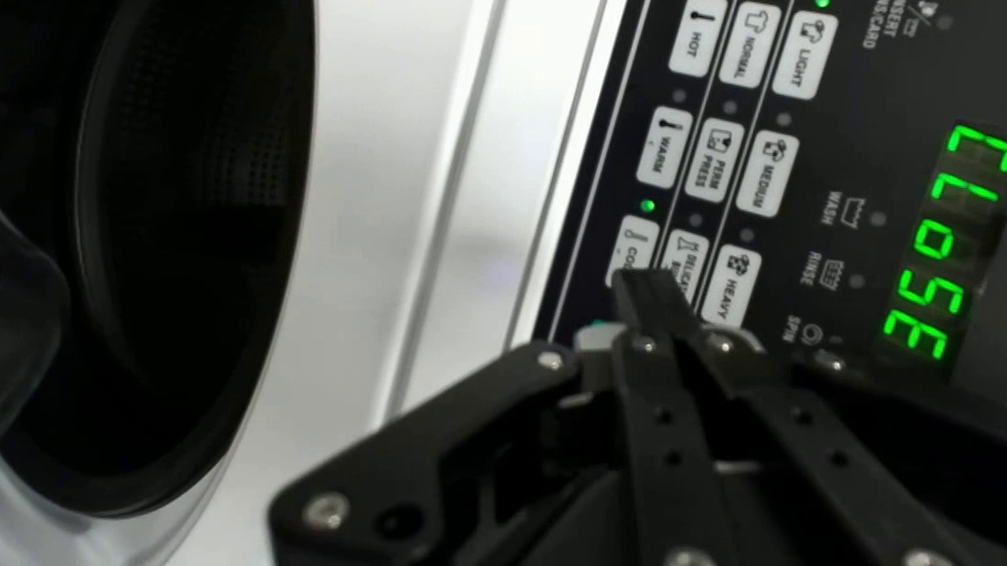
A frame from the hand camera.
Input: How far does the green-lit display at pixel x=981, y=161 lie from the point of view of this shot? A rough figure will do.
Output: Somewhere near 7 inches.
